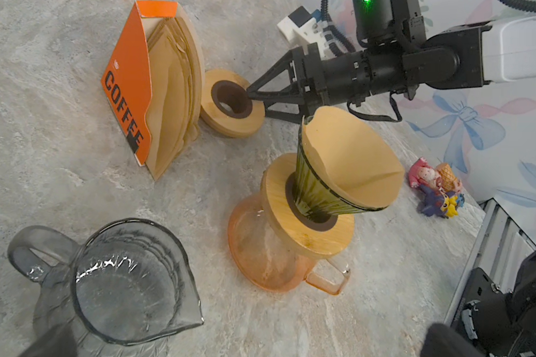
Question: From the wrist camera's view, if the gripper slides left, is it moving toward or away from the dark ribbed dripper seen at <308, 189>?
Answer: away from

Question: If the robot grabbed at the view's centre and missed the brown paper coffee filter seen at <354, 163>, on which side of the brown paper coffee filter seen at <354, 163> did that attempt land, left or right?
Answer: left

